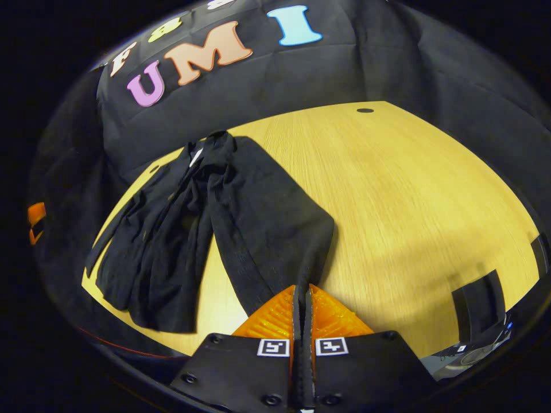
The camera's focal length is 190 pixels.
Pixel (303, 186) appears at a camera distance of 26.4 cm.
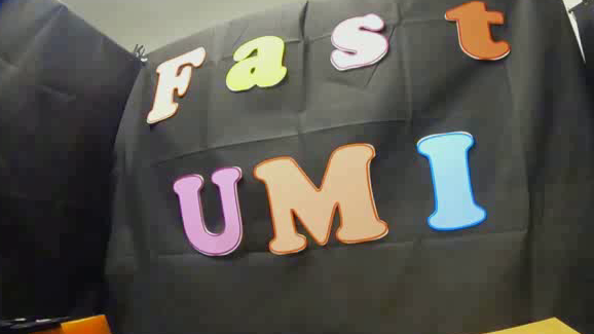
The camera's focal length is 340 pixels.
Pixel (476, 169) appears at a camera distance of 81.1 cm.
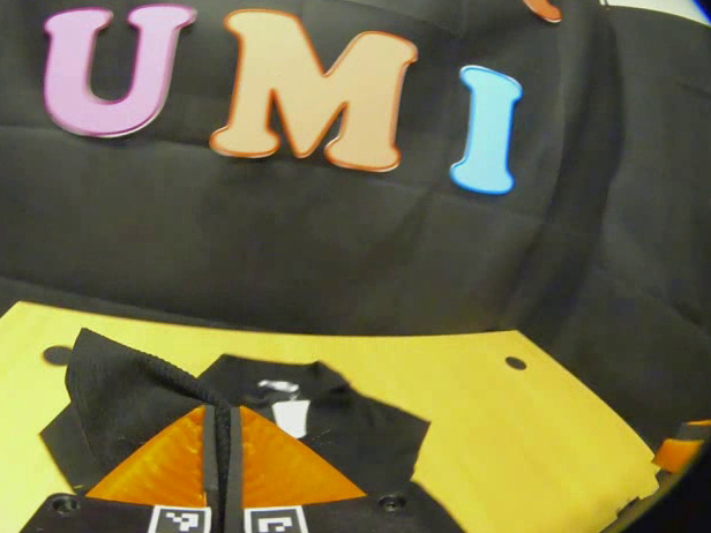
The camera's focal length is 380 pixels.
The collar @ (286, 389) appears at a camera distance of 44.9 cm.
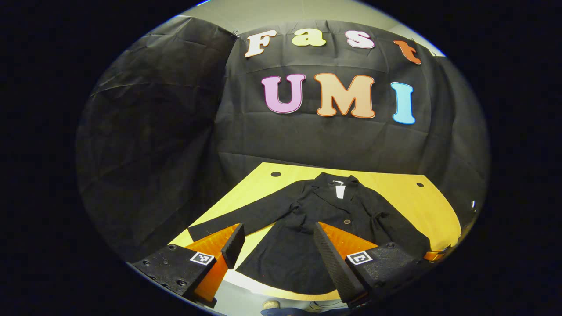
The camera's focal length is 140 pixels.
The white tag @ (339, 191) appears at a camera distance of 50.5 cm.
